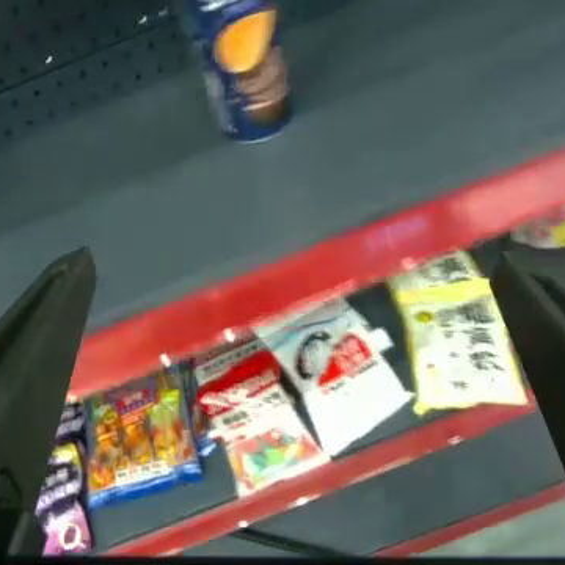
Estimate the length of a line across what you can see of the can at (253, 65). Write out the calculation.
True size ≈ 6.2 cm
Endpoints: (203, 73), (283, 61)
Size in pixels = √((283 − 203)² + (73 − 61)²) = 81 px
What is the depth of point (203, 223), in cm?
38.7
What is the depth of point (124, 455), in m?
0.716
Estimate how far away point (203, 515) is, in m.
0.682
